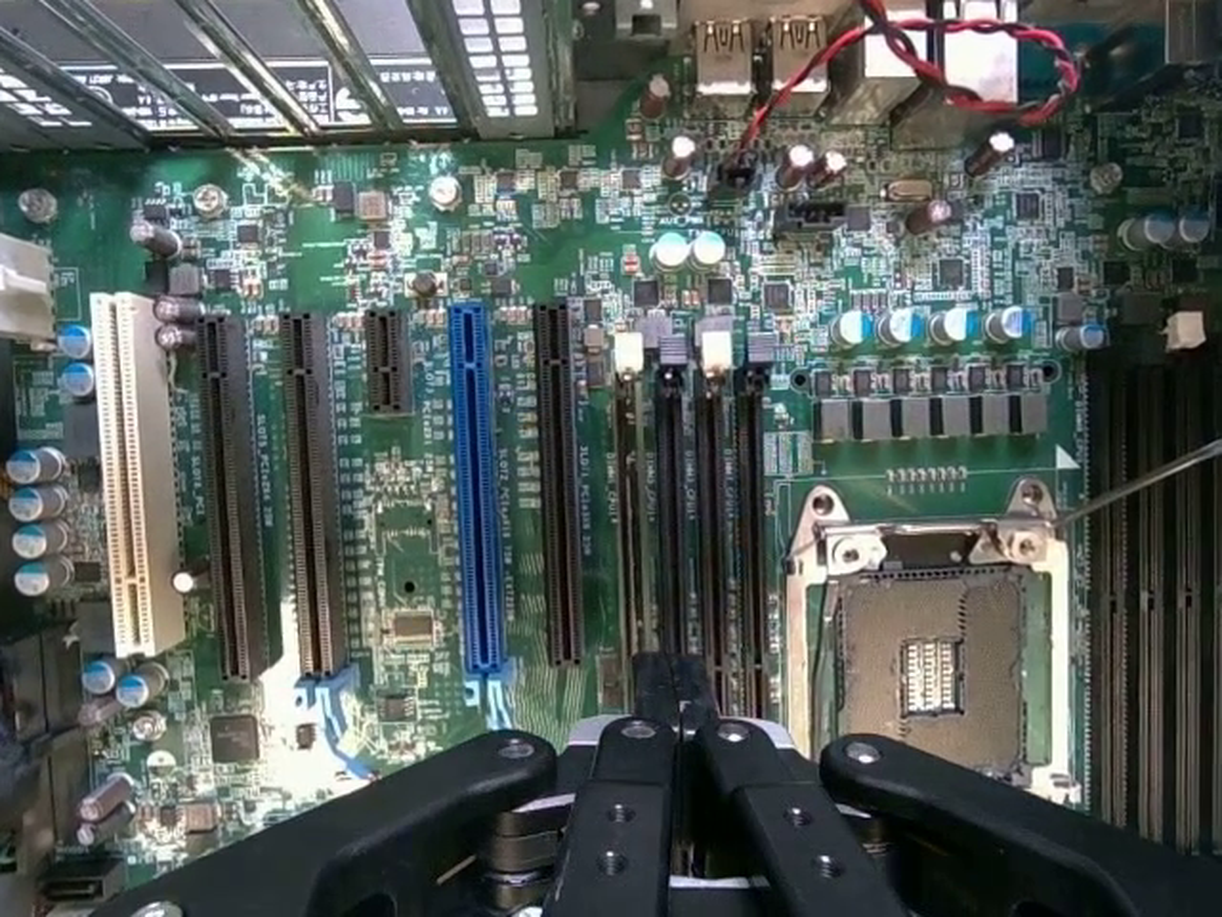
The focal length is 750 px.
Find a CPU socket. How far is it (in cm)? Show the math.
Position in the image: (930, 660)
Edges: (784, 649), (1071, 639)
Apparent span = √((1071 − 784)² + (649 − 639)²) = 287 px
Actual span ≈ 7.9 cm
Distance = focal length × actual span ÷ apparent span = 750 × 7.9 ÷ 287 = 20.6 cm
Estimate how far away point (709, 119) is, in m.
0.19
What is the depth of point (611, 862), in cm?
7.8
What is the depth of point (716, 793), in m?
0.10
